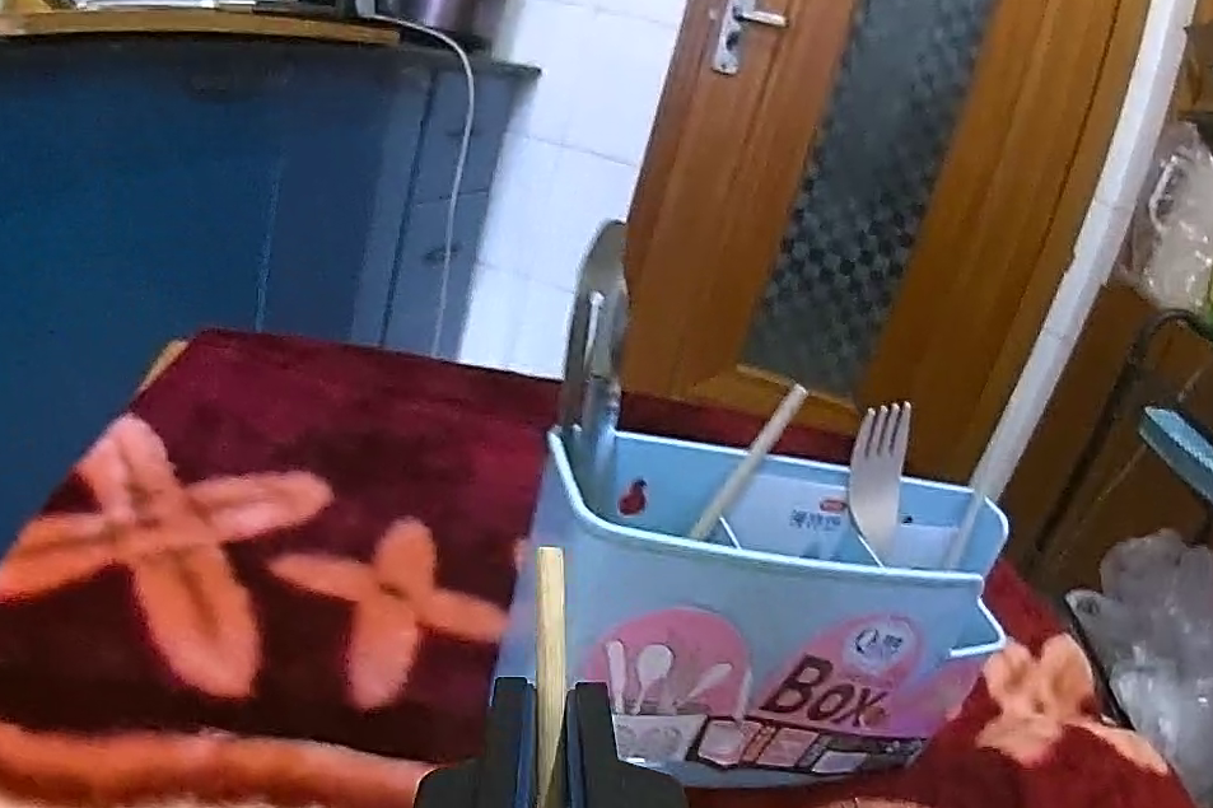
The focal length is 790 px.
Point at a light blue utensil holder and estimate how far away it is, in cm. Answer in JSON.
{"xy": [826, 663], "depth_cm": 24.6}
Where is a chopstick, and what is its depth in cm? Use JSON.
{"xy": [749, 468], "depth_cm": 27.0}
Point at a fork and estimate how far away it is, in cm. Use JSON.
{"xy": [882, 434], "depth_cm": 27.5}
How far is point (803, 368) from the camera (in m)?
1.513
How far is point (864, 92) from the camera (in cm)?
122.9
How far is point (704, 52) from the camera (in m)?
1.260
